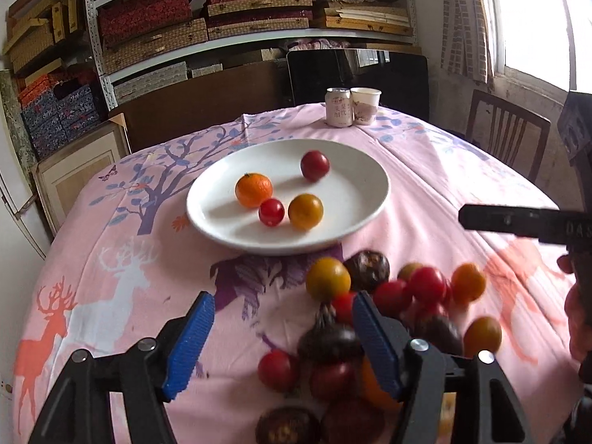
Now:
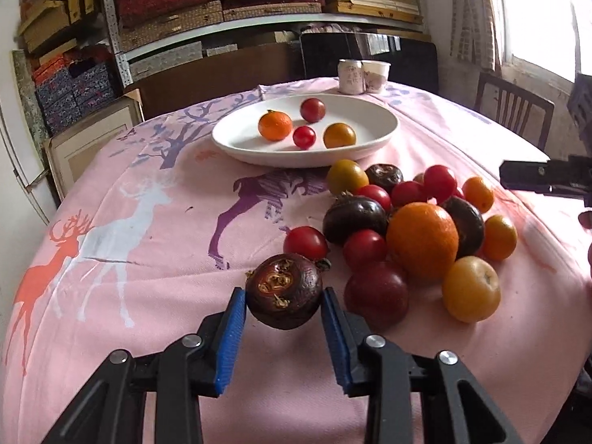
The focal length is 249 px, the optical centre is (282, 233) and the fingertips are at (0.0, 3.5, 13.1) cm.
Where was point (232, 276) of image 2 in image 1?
[212, 387]
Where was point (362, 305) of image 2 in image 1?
[336, 442]
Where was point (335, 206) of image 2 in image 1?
[312, 332]
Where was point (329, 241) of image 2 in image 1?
[303, 362]
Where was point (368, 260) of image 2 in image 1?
[343, 395]
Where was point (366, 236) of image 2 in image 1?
[342, 370]
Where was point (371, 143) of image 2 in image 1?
[356, 228]
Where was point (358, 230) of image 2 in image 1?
[334, 362]
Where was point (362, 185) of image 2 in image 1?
[343, 292]
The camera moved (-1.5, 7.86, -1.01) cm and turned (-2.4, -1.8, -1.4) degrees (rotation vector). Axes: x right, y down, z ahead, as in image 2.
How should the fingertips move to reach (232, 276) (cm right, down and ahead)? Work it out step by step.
In image 1: (212, 387)
Lens distortion: too large to triangulate
Estimated depth ≈ 17.4 cm
Right of the camera = (x - centre x) * depth / focal length = (232 - 282) * 17.4 / 249 = -3.5 cm
Down from the camera = (y - centre y) * depth / focal length = (276 - 233) * 17.4 / 249 = 3.0 cm
Offset = (right, down, depth) - fingertips = (-3.5, 3.0, 17.4) - (0.0, 3.5, 13.1) = (-3.5, -0.5, 4.3) cm
Between the fingers? no
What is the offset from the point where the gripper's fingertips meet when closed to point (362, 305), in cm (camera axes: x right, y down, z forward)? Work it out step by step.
In image 1: (336, 442)
Lens distortion: too large to triangulate
Estimated depth ≈ 12.2 cm
Right of the camera ≈ 4.2 cm
Down from the camera ≈ 3.8 cm
Offset = (right, down, depth) - fingertips = (4.2, 3.8, 12.2) - (0.0, 3.5, 13.1) = (4.2, 0.3, -0.9) cm
Between the fingers? maybe
